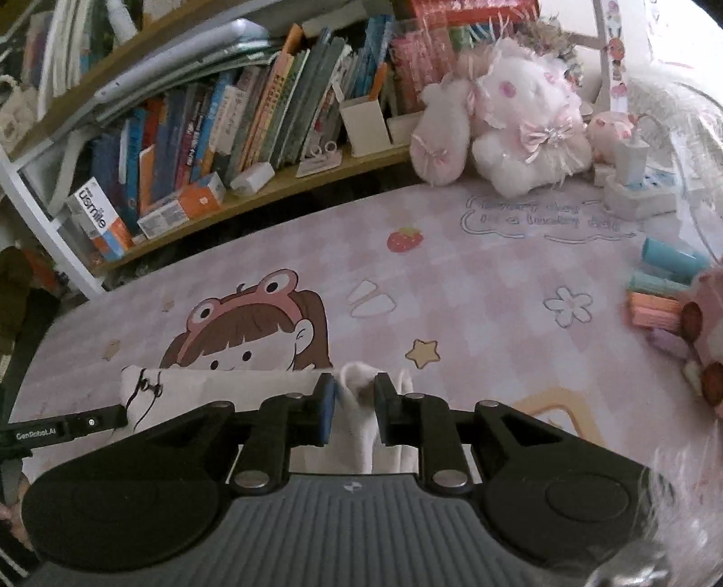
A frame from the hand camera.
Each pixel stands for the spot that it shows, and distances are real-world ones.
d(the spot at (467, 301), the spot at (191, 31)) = 19.3 inches
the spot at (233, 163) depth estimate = 18.3 inches
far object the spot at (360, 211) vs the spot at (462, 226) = the spot at (360, 211)
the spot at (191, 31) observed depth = 12.4 inches
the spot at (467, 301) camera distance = 10.4 inches
